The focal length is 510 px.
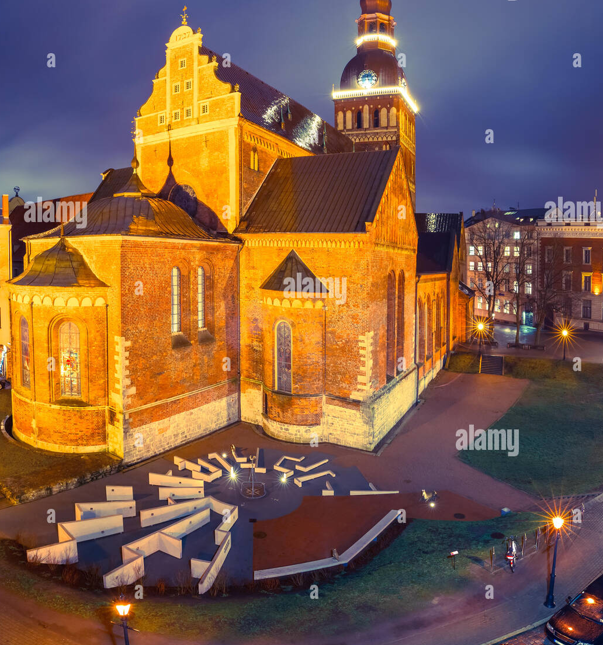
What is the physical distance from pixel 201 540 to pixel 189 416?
818 centimetres

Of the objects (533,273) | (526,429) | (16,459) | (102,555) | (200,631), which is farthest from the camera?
(533,273)

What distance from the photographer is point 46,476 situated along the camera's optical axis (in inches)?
759

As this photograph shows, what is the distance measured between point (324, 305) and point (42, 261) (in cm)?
1186

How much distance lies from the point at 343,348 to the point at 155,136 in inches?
615

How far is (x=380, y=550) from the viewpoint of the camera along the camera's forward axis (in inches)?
611

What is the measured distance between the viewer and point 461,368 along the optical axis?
39.0 m

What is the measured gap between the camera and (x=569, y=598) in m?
11.7

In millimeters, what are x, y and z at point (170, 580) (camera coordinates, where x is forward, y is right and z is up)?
(14004, -3521, -6939)

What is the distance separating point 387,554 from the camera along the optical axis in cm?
1519

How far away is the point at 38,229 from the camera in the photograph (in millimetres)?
39872

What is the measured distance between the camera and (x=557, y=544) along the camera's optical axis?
1426cm

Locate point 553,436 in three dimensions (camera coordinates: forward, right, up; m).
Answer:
(24.94, 12.37, -5.60)

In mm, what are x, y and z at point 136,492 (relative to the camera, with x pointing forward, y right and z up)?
(18875, -5979, -6174)

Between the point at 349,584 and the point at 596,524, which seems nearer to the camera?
the point at 349,584

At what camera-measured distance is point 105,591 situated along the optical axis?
13.3m

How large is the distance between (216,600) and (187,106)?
74.3 feet

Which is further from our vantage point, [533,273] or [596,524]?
[533,273]

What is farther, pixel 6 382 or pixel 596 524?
pixel 6 382

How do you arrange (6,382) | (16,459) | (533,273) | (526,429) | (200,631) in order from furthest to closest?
(533,273), (6,382), (526,429), (16,459), (200,631)

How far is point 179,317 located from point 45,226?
23.7m

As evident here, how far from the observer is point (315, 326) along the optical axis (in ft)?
76.7

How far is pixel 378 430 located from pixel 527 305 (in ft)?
125
